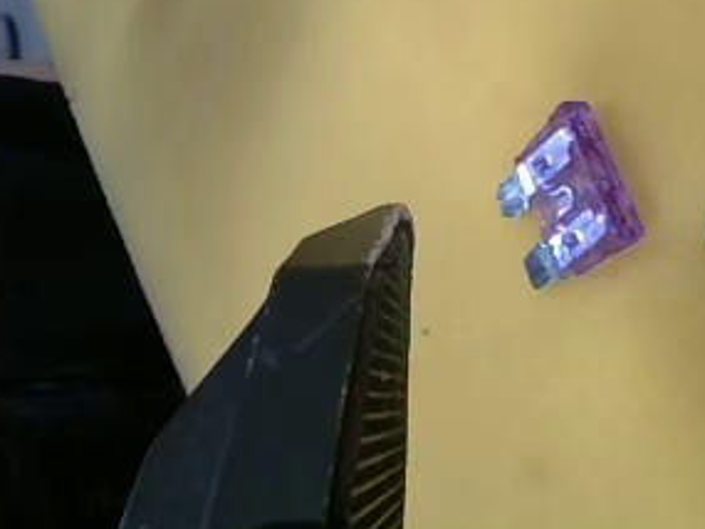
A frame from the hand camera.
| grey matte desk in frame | Nope |
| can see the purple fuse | Yep |
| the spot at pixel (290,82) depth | 175 millimetres |
